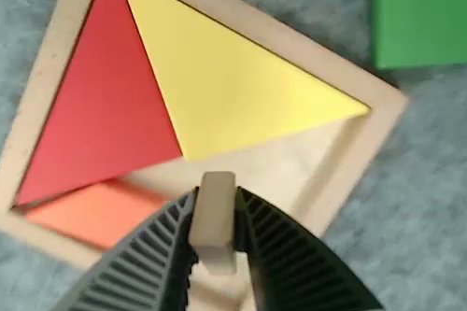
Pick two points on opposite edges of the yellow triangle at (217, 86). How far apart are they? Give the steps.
Real span ~ 4.6 cm
Edge pixels: (182, 151), (244, 38)
Span in the image = sqrt((244 - 182)**2 + (151 - 38)**2) = 129 px
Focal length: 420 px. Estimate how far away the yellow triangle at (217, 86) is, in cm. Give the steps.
Depth = focal length * real span / span in the image = 420 * 4.6 / 129 = 15.0 cm
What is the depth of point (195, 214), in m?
0.11
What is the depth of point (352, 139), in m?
0.15
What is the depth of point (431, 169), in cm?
16.5
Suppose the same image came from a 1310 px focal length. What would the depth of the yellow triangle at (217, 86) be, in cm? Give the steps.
Depth = focal length * real span / span in the image = 1310 * 4.6 / 129 = 46.7 cm
